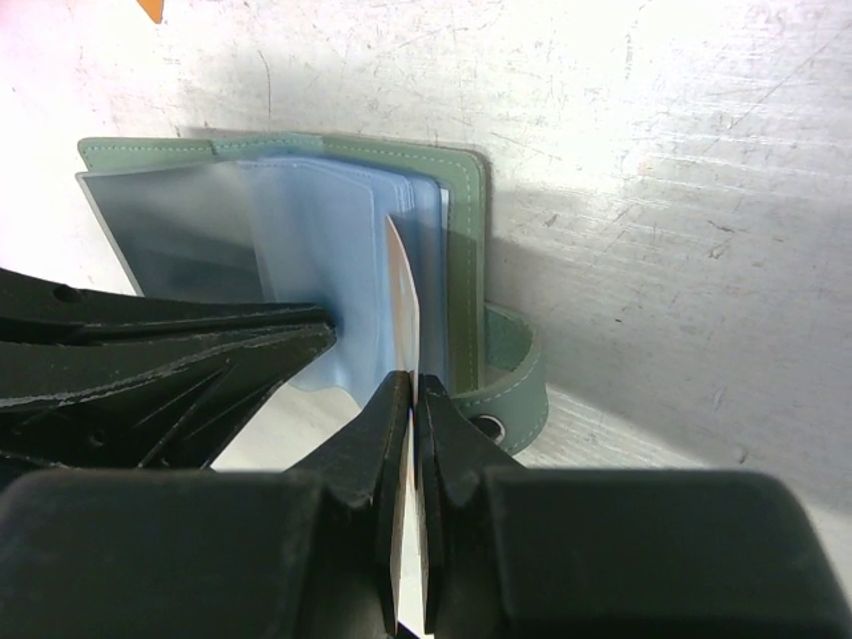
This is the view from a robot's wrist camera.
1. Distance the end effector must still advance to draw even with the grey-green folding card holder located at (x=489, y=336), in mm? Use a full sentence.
In the pointing direction, the distance still to close between the jaws and the grey-green folding card holder located at (x=489, y=336) is 12 mm.
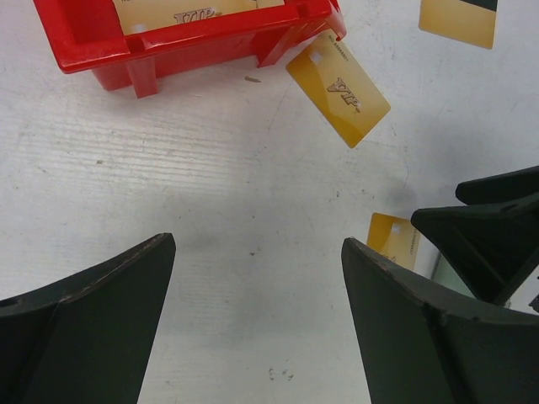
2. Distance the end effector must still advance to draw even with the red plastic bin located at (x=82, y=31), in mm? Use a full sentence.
In the pointing direction, the distance still to close between the jaws and the red plastic bin located at (x=82, y=31) is 82 mm.
